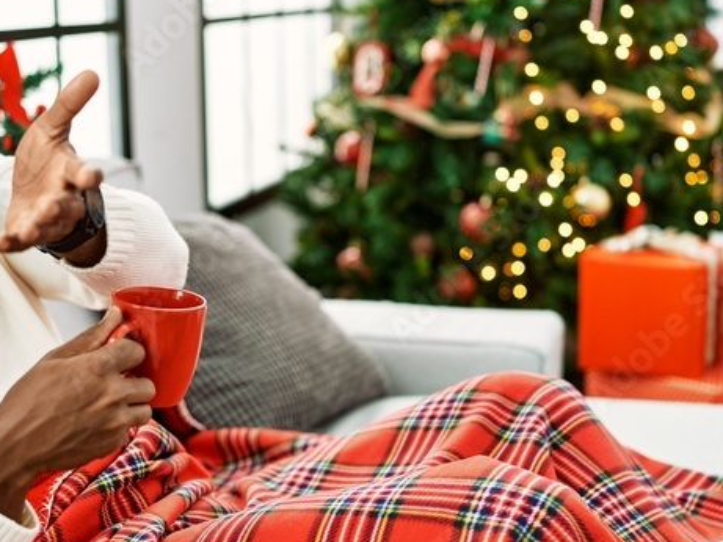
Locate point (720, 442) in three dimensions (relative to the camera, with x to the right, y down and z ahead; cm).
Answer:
(53, 25, 203)

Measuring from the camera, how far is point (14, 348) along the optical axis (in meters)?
1.53

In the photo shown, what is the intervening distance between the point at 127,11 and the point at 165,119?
30 centimetres

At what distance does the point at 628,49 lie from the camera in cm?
337

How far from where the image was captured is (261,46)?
13.1 ft

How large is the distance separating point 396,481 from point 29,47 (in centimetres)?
166

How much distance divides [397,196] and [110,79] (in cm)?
87

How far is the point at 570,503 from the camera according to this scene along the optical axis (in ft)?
4.07

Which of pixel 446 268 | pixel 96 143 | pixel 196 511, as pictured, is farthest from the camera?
pixel 446 268

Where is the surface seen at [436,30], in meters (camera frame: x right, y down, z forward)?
(0.19, -0.60, 3.45)

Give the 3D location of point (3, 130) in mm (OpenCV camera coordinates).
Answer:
(-536, -210, 2035)

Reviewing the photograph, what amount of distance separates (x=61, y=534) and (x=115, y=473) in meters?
0.11

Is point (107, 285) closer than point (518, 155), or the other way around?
point (107, 285)

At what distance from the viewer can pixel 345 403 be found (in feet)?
7.26

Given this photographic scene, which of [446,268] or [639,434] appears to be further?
[446,268]

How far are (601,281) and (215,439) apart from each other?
4.36 ft

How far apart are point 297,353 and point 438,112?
147 centimetres

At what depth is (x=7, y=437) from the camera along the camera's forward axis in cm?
116

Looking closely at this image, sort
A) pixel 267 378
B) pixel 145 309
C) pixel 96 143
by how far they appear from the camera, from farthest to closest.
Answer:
1. pixel 96 143
2. pixel 267 378
3. pixel 145 309

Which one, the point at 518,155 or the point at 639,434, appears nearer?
the point at 639,434

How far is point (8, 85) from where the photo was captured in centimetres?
204

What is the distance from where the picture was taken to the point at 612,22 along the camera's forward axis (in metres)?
3.36

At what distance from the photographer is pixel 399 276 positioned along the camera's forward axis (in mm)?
3543
